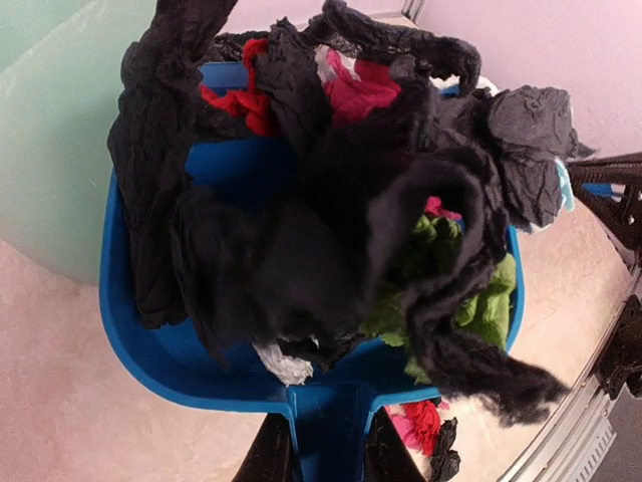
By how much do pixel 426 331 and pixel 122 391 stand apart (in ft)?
1.043

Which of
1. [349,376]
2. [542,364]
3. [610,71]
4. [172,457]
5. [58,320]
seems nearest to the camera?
[349,376]

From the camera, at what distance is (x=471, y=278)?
63 mm

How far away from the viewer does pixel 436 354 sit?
6.1cm

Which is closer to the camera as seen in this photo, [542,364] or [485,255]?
[485,255]

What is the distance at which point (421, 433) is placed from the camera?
11.71 inches

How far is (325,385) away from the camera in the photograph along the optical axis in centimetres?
8.5

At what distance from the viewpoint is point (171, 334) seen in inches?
3.86

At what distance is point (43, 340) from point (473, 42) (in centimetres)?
87.9

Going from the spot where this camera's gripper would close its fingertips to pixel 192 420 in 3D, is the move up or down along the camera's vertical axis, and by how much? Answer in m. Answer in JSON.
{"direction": "down", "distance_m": 0.110}

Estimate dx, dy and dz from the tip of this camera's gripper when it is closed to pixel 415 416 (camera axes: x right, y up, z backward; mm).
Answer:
(89, -116, -210)

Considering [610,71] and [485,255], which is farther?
[610,71]

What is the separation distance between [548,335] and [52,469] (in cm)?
58.3

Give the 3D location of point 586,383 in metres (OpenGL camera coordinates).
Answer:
(0.361, -0.193, -0.362)

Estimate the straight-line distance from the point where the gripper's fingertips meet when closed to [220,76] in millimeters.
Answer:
110

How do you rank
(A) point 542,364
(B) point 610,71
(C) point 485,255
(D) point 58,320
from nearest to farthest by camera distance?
1. (C) point 485,255
2. (D) point 58,320
3. (A) point 542,364
4. (B) point 610,71

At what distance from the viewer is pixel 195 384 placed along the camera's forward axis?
8.2 cm

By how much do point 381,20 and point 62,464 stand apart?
86.9cm

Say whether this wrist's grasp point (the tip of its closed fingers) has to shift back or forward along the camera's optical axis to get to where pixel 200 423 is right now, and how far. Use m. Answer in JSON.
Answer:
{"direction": "forward", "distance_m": 0.184}

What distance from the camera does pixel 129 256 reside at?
0.087 metres

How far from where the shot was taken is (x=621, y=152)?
0.458m

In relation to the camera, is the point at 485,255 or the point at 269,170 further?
the point at 269,170

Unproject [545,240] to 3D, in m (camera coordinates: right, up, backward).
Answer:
(0.328, 0.002, -0.450)

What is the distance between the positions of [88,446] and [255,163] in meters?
0.321

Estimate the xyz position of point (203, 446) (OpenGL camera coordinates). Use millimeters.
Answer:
(-106, -183, -269)

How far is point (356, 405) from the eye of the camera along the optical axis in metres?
0.080

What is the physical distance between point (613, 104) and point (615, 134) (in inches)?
2.08
